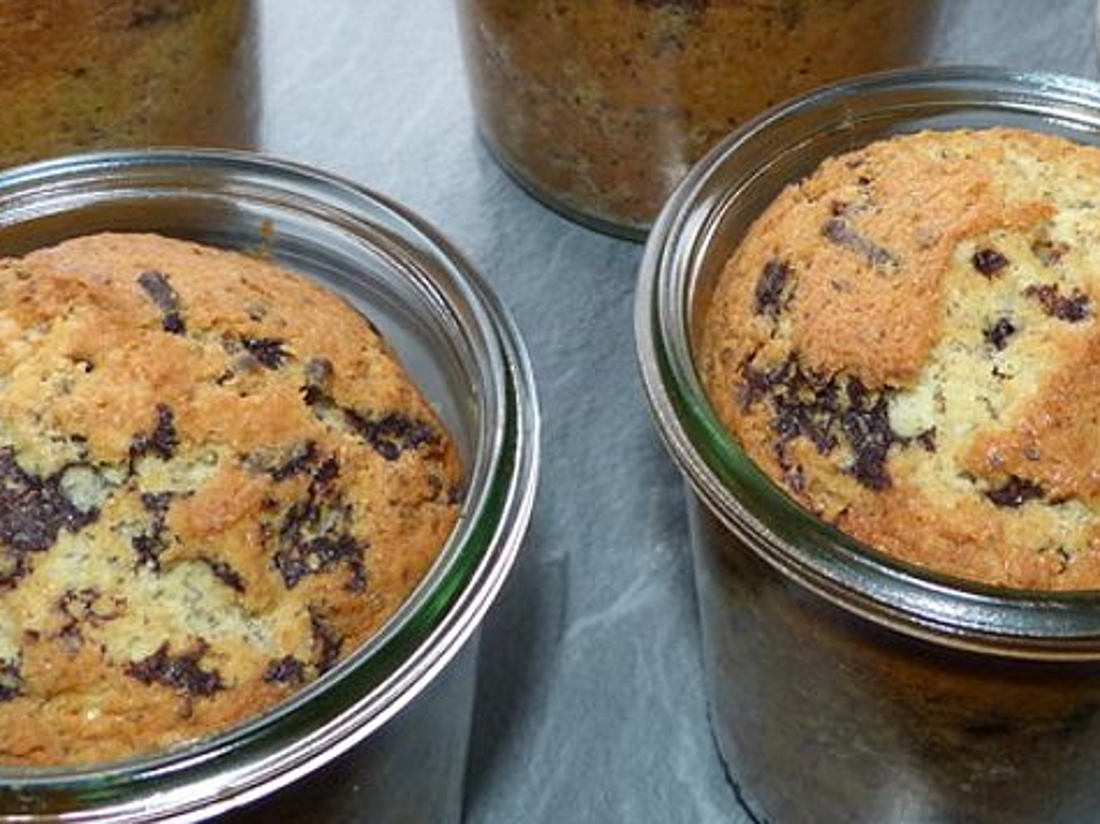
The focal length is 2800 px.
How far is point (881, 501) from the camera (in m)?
0.369
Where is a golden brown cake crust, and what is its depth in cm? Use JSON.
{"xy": [103, 505], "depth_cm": 35.4}
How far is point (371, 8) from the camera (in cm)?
54.6
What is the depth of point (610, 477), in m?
0.459
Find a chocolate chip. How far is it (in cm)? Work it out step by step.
Location: (825, 417)
Edge pixels: (742, 369), (888, 452)
Apparent size = sqrt((888 - 742)^2 + (452 - 369)^2) = 168 px
Physical size ≈ 2.3 cm
Distance from the camera = focal length * physical size / apparent size = 2800 * 2.3 / 168 = 38.3 cm
